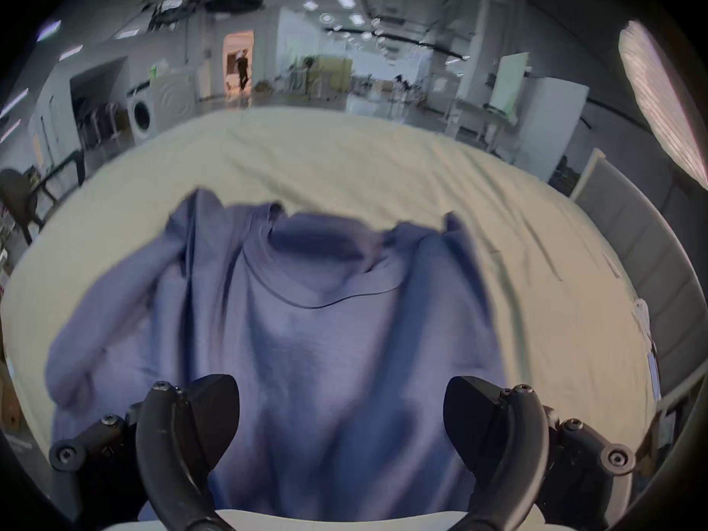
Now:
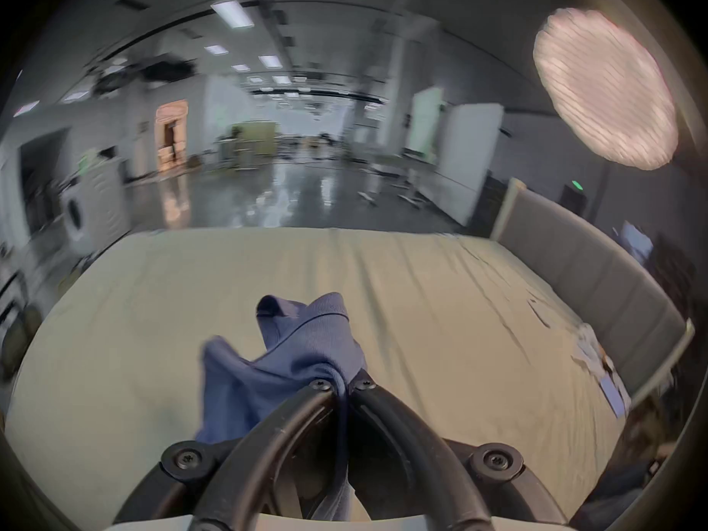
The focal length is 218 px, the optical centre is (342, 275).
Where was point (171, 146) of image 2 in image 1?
[237, 73]
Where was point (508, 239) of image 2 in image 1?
[585, 202]
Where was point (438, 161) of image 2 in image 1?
[519, 124]
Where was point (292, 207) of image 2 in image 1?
hidden
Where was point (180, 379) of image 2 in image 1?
[304, 170]
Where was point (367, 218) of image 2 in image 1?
hidden
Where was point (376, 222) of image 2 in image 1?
hidden
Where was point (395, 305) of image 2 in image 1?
[504, 187]
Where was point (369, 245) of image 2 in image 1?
[469, 150]
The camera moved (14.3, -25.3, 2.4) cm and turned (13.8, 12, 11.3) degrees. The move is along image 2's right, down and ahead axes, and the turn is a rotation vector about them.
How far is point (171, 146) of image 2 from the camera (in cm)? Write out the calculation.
Same point in image 1: (237, 73)
Lens distortion: too large to triangulate
Estimated depth ≈ 447.6 cm
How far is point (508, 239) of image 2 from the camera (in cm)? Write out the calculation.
Same point in image 1: (585, 202)
Lens distortion: too large to triangulate
Estimated depth ≈ 95.2 cm
